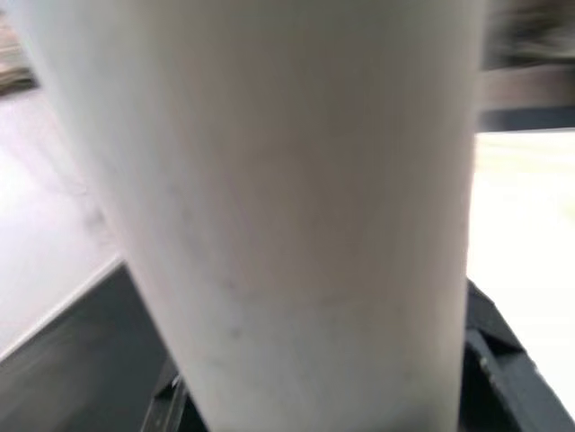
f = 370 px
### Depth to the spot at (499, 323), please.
Depth: 6.6 cm.

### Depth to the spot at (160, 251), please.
Depth: 5.5 cm.

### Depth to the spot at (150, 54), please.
Depth: 4.3 cm.

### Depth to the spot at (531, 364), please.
Depth: 6.1 cm.

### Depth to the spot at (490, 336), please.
Depth: 6.4 cm.

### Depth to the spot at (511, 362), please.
Depth: 6.1 cm.

